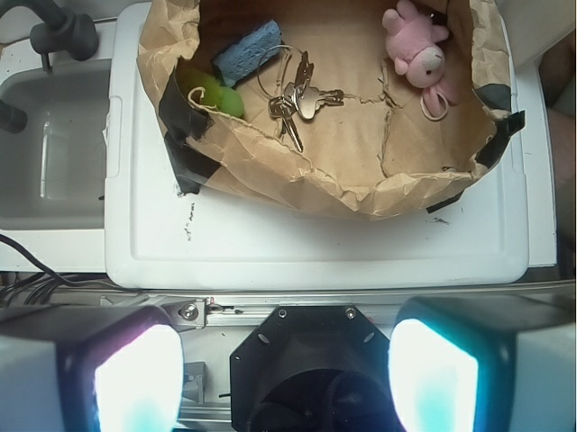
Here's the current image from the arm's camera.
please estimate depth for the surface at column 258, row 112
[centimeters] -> 28.6 centimeters
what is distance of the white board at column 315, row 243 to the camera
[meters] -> 0.278 meters
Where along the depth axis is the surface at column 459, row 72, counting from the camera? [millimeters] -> 256 millimeters
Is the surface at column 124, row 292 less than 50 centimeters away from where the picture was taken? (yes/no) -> yes
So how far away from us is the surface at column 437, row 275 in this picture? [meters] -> 0.273 meters
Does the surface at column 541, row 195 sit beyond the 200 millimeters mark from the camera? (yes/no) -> yes
